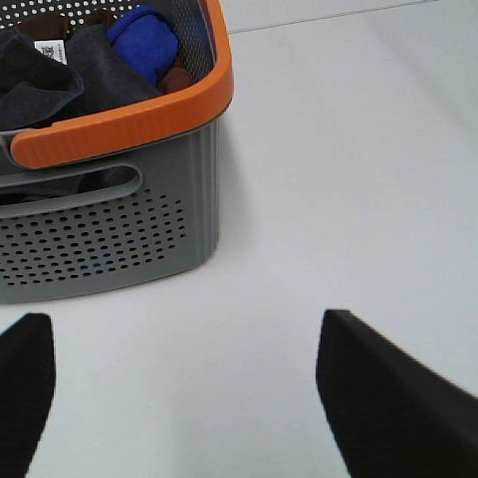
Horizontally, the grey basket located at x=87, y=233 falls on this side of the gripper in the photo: left
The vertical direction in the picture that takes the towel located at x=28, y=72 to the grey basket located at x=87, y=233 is down.
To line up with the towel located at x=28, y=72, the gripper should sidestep left.
